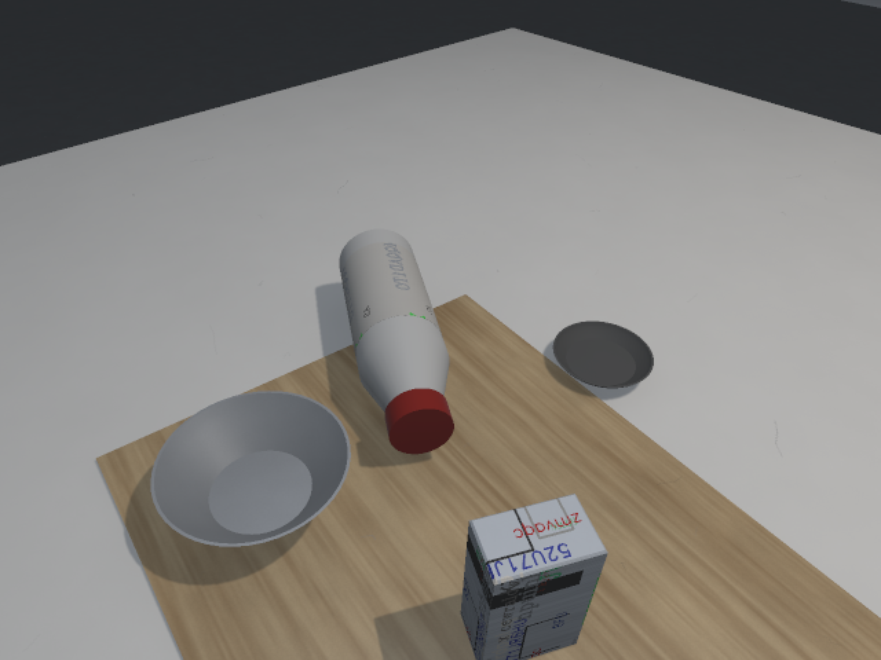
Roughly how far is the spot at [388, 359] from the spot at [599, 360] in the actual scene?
127 mm.
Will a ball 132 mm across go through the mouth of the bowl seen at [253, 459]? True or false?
False.
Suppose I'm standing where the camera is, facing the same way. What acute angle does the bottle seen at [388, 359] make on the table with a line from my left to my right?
77 deg.
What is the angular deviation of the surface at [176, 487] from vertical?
40 deg.
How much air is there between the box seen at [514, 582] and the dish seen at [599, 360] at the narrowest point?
113 mm.
